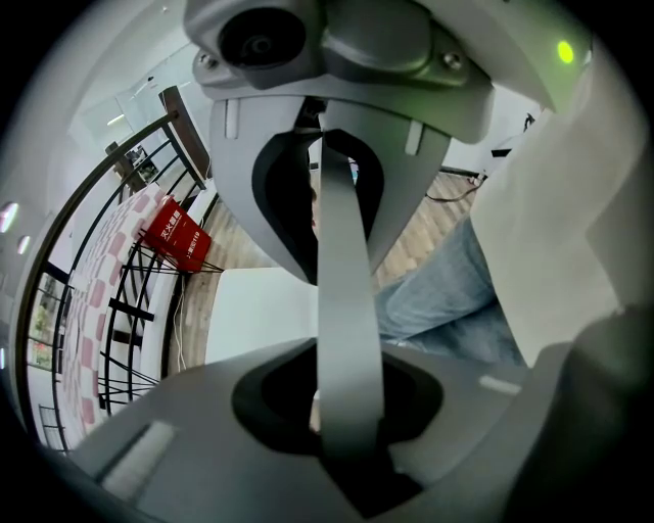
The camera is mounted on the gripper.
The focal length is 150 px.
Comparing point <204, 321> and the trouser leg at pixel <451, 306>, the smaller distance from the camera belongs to the trouser leg at pixel <451, 306>.
